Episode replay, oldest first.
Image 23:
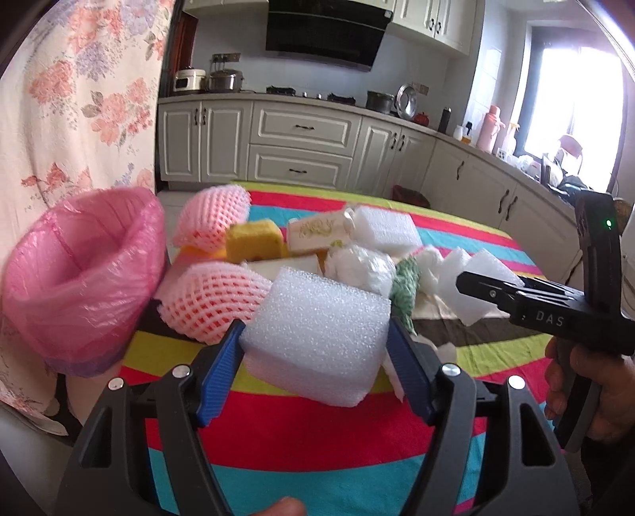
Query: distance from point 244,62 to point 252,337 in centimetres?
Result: I'd say 233 cm.
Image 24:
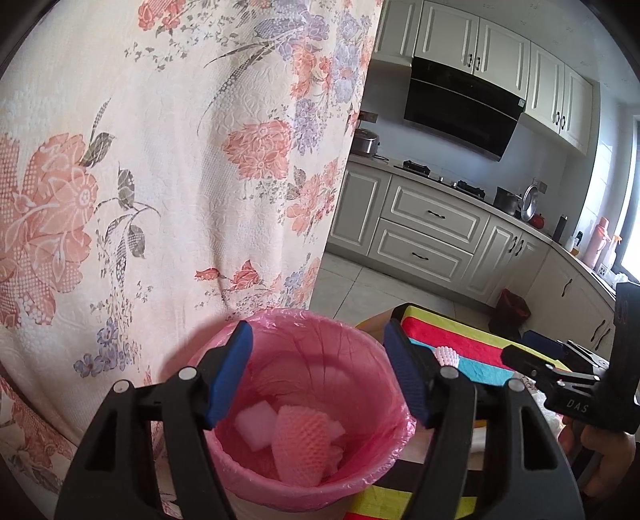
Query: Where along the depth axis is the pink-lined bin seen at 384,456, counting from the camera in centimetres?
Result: Roughly 17 cm from the viewpoint.
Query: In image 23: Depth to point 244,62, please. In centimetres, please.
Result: About 153 cm from the camera.
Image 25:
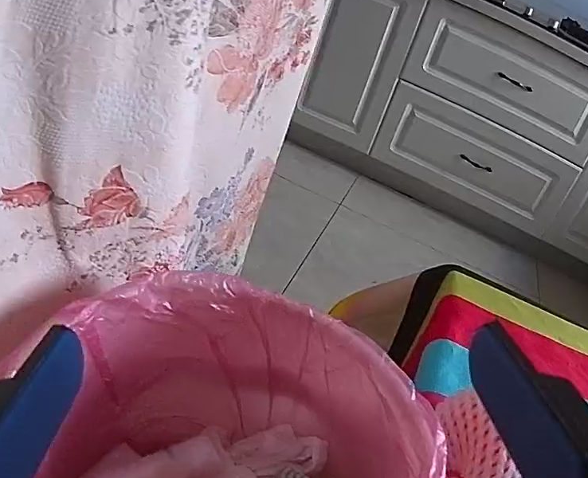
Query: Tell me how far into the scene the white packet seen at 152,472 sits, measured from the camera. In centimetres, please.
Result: The camera is 33 cm from the white packet seen at 152,472.
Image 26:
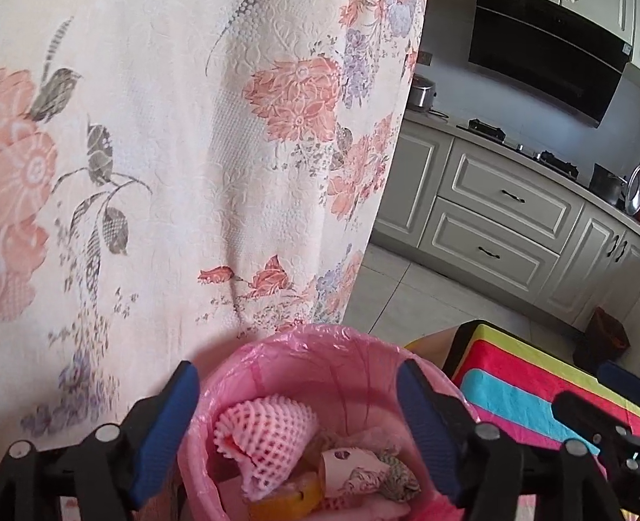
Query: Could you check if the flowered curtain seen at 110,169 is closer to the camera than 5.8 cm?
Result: No
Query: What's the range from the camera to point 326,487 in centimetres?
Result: Close to 25 cm.
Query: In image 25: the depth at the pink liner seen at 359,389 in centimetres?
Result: The pink liner seen at 359,389 sits about 31 cm away.
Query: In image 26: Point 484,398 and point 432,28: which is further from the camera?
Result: point 432,28
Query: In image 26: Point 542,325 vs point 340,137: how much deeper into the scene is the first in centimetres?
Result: That's about 125 cm.
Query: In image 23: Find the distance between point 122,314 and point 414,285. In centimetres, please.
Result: About 32 cm.
